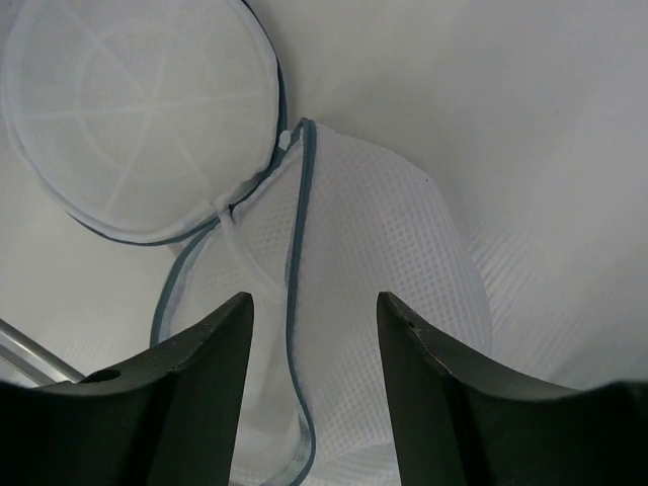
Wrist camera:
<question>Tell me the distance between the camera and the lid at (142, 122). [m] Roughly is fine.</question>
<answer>~0.24 m.</answer>
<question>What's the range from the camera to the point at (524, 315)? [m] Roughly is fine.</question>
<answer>~0.23 m.</answer>
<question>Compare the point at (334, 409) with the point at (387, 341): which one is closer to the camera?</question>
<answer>The point at (387, 341).</answer>
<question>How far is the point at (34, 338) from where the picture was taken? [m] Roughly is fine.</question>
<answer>~0.28 m.</answer>
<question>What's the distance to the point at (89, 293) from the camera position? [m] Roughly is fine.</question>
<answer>~0.26 m.</answer>
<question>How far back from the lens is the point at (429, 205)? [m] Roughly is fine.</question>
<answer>~0.21 m.</answer>
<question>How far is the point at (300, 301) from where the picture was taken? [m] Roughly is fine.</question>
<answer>~0.20 m.</answer>
